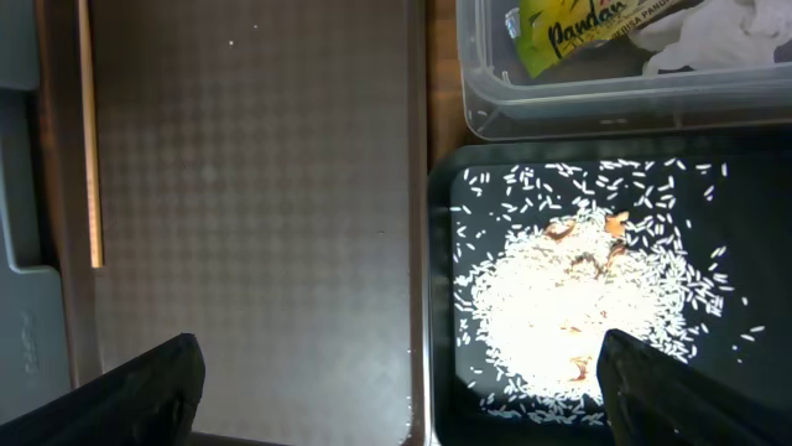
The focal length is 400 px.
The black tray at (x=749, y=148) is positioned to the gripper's right.
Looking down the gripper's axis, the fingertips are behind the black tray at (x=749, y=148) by 147 millimetres.
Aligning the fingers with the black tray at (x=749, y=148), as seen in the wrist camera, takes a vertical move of 16 millimetres up.
